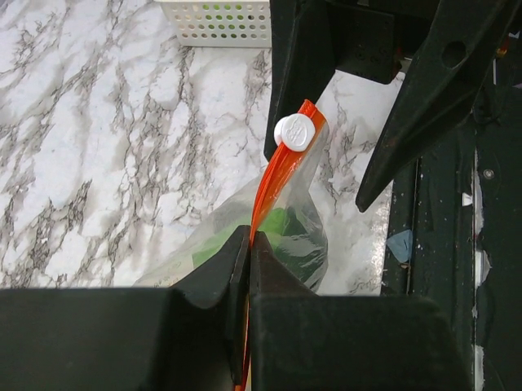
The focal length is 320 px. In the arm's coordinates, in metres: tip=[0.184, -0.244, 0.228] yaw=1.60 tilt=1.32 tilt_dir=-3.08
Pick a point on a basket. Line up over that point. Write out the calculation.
Basket: at (205, 24)
Spot straight below the gripper: (278, 301)
Offset right in the image ≈ -0.090 m
Offset up in the image ≈ 0.367 m
Image right, in the arm's axes = (cos(yaw), sin(yaw)) = (cos(1.60), sin(1.60)) = (-0.029, 1.000)
Image up, in the arm's axes = (-sin(yaw), cos(yaw)) = (-1.000, -0.029)
Move = offset right · image right + offset up · image up = -0.090 · (-0.029, 1.000) + 0.367 · (-1.000, -0.029) = (-0.364, -0.101) m
New position = tip + move = (0.184, -0.244) + (-0.364, -0.101) = (-0.180, -0.345) m
Distance to move = √((-0.364)² + (-0.101)²) = 0.378 m
Already lined up (within 0.02 m)? 0.378 ≥ 0.02, so no
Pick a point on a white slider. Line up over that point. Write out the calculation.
White slider: at (294, 129)
Spot straight below the gripper: (278, 301)
Offset right in the image ≈ 0.023 m
Offset up in the image ≈ 0.033 m
Image right, in the arm's axes = (cos(yaw), sin(yaw)) = (cos(1.60), sin(1.60)) = (-0.029, 1.000)
Image up, in the arm's axes = (-sin(yaw), cos(yaw)) = (-1.000, -0.029)
Move = offset right · image right + offset up · image up = 0.023 · (-0.029, 1.000) + 0.033 · (-1.000, -0.029) = (-0.034, 0.022) m
New position = tip + move = (0.184, -0.244) + (-0.034, 0.022) = (0.150, -0.222) m
Distance to move = √((-0.034)² + 0.022²) = 0.040 m
Already lined up (within 0.02 m)? 0.040 ≥ 0.02, so no
